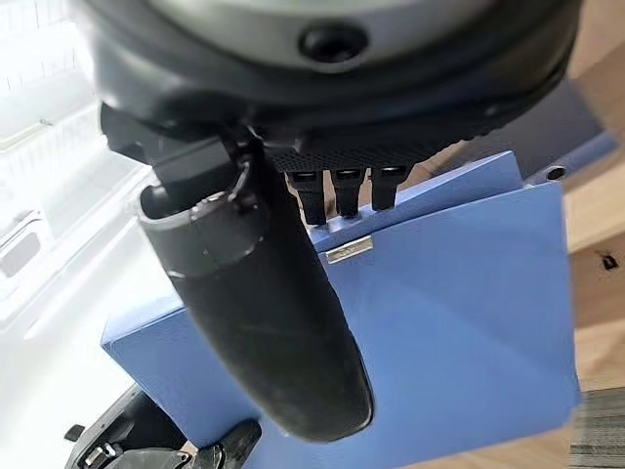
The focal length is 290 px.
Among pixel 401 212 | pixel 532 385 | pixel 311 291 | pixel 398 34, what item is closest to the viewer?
pixel 398 34

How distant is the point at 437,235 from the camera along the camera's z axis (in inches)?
5.60

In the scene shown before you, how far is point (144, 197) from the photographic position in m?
0.061

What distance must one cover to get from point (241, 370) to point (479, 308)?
14.1 centimetres

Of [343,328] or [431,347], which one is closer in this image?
[343,328]

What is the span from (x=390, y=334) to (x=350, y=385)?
0.286 ft

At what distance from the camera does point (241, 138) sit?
0.061m

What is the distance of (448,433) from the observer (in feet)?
0.671

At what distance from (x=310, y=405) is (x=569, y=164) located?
52.2 cm

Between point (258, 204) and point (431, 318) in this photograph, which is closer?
point (258, 204)

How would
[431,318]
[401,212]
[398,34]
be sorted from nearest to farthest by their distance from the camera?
1. [398,34]
2. [401,212]
3. [431,318]

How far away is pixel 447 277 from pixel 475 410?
110mm

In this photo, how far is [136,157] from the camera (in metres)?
0.063

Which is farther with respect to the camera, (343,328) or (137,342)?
(137,342)

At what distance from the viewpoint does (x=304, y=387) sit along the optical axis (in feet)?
0.250

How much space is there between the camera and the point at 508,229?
146 mm

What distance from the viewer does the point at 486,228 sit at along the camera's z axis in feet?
0.472

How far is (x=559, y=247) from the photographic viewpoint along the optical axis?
155mm

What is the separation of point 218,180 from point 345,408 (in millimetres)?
71

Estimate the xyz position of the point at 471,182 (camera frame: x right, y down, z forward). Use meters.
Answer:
(0.075, -0.030, 0.140)

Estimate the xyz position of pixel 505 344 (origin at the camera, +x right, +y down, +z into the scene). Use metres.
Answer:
(0.114, 0.058, 0.175)

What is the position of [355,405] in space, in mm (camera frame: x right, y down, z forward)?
(13, 47, 87)

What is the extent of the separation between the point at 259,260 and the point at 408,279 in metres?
0.108
